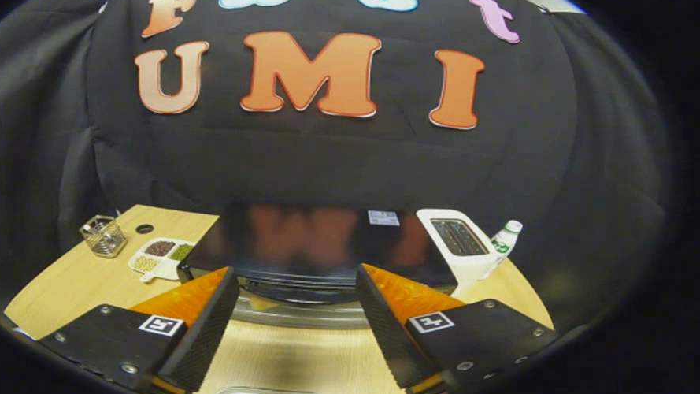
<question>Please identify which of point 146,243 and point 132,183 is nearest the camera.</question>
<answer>point 146,243</answer>
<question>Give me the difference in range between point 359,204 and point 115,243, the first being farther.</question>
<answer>47.1 cm</answer>
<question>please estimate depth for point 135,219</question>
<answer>47.4 cm</answer>
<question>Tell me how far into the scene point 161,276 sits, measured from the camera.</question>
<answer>34.1 cm</answer>
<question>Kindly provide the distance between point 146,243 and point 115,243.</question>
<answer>10.8 cm</answer>
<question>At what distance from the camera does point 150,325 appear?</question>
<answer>4.6 cm</answer>
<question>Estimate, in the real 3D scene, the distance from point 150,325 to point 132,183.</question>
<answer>98.2 cm</answer>
